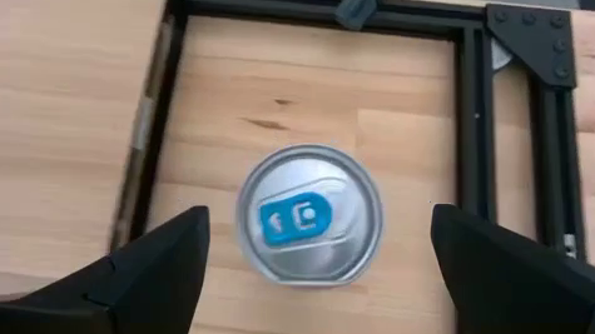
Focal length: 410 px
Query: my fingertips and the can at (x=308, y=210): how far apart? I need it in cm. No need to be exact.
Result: 4
